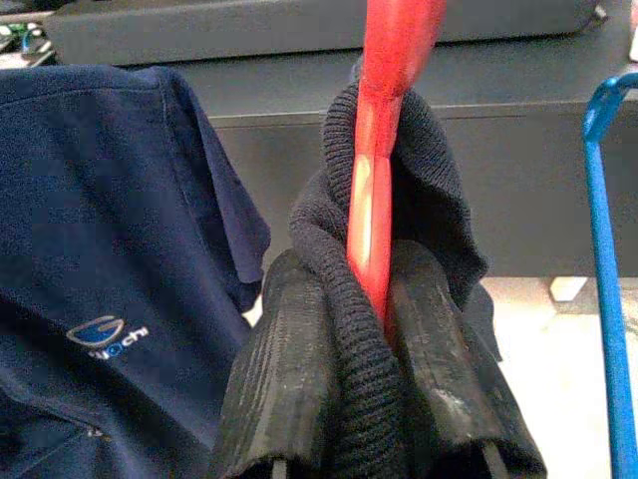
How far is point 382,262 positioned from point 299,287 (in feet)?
0.052

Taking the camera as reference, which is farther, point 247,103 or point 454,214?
point 247,103

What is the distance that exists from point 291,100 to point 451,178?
1.447ft

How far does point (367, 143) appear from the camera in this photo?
0.258 feet

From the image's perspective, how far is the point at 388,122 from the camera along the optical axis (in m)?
0.077

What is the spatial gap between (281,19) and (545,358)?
796mm

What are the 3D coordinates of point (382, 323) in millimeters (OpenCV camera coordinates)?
(11, 15, 70)

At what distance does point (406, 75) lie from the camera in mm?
70

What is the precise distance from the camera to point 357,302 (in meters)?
0.064

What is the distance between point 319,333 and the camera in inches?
2.39

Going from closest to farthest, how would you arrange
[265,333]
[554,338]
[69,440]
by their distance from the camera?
[265,333], [69,440], [554,338]

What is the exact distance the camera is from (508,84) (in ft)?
1.545

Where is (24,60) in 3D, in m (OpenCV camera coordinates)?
(-0.499, -0.299, 0.681)

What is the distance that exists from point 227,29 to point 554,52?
17.23 inches

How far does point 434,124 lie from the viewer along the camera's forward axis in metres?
0.087

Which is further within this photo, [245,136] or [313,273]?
[245,136]

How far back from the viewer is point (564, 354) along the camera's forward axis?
2.708ft

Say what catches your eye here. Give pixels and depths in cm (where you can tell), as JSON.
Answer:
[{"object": "dark knitted garment", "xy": [419, 170], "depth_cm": 8.7}, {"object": "red hanger", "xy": [378, 180]}, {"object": "navy shirt", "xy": [111, 250]}]
